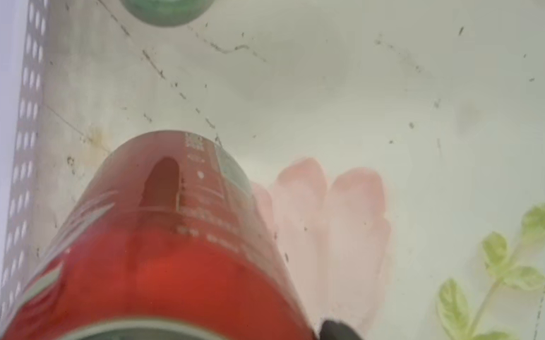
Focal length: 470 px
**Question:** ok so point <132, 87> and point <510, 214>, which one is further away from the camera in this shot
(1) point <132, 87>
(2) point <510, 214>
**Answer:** 2

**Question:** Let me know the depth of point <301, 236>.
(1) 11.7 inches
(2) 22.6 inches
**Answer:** 1

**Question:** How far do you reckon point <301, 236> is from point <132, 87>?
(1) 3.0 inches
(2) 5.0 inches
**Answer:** 2

